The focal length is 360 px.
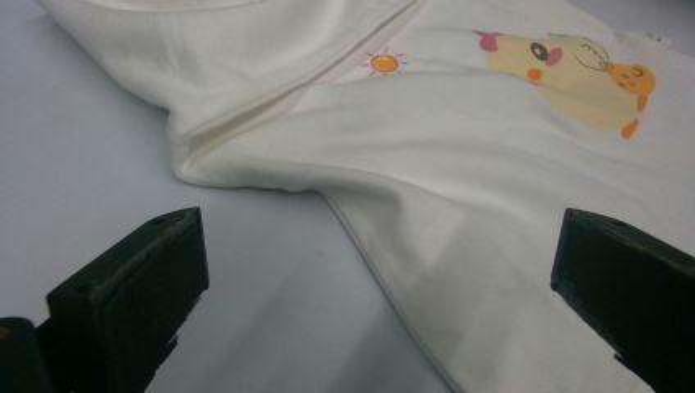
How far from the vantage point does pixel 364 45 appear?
0.199 meters

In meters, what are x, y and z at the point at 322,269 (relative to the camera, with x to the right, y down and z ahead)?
(-0.010, 0.028, 0.136)

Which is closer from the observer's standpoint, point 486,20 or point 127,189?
point 127,189

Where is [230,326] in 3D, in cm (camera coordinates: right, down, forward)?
(-4.0, 4.5, 12.1)

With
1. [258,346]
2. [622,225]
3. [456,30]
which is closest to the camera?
[622,225]

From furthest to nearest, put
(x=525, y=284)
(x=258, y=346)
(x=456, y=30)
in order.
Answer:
(x=456, y=30)
(x=525, y=284)
(x=258, y=346)

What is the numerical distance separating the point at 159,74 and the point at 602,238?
0.162 m

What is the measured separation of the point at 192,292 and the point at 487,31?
0.233 metres

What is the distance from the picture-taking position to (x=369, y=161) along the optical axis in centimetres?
15.9

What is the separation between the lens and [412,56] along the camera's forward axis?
8.02 inches

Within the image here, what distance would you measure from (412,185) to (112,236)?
4.52 inches

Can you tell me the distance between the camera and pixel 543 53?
8.84 inches

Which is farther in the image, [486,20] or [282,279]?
[486,20]

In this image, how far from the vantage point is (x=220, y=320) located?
122 mm

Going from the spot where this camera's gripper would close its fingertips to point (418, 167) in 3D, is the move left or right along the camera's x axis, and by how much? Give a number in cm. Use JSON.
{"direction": "right", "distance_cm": 2.3}

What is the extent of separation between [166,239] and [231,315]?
0.062m

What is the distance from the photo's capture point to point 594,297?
0.252 feet

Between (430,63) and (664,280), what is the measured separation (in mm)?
168

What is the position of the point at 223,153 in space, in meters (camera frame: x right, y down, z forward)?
(-0.051, -0.018, 0.145)

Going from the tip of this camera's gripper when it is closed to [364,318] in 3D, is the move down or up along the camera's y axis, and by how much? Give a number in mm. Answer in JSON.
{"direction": "down", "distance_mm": 37}

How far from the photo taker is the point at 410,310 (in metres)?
0.131

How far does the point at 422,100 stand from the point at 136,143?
0.135 m

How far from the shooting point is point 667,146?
0.197m

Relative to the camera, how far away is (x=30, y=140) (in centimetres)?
14.9

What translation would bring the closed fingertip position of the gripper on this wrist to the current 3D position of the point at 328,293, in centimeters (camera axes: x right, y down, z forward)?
(-1.7, 2.9, 1.8)

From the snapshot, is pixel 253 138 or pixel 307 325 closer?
pixel 307 325

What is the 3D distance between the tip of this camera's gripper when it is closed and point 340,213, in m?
0.038
